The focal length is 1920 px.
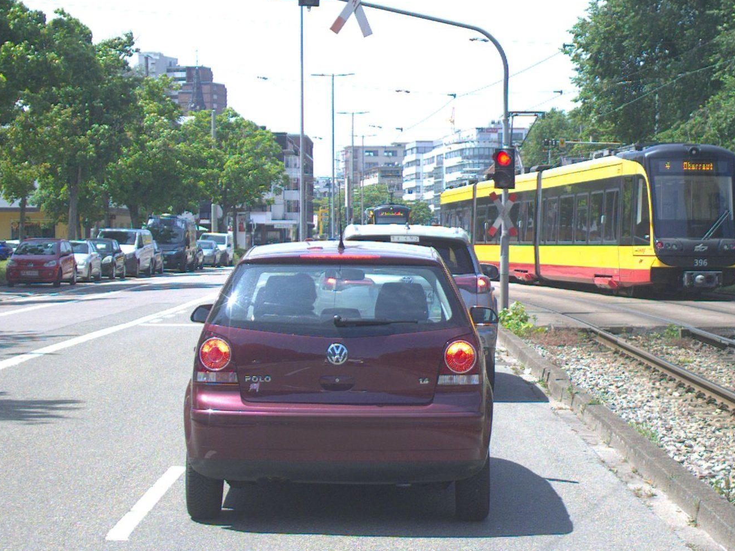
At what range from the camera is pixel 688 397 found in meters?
18.4

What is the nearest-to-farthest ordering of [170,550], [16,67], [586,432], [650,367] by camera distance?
1. [170,550]
2. [586,432]
3. [650,367]
4. [16,67]

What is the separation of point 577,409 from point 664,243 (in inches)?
983

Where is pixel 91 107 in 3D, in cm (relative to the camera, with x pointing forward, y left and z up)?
(6909, 994, 602)

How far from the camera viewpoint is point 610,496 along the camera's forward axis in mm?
11446

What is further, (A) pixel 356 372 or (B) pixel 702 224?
(B) pixel 702 224

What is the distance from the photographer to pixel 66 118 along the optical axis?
225ft

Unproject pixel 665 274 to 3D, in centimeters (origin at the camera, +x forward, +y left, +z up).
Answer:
(4167, -650, 3)

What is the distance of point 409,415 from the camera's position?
9504 millimetres

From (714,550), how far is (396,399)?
177 cm

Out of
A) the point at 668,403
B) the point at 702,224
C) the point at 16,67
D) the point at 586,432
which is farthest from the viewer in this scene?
the point at 16,67

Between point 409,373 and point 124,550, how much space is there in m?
1.65

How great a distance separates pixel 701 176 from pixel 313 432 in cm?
3481

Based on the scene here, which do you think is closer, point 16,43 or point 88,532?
point 88,532

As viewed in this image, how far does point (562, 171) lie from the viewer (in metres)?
53.9

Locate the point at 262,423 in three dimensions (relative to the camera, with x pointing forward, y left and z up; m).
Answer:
(9.54, 0.52, -0.73)

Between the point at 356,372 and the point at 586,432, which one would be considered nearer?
the point at 356,372

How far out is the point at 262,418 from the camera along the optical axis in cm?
955

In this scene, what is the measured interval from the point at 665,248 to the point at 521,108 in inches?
309

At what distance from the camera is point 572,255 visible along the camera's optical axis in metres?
51.3

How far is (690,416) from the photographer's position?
649 inches

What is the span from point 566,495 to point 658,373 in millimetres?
10163

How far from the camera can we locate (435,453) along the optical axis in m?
9.55
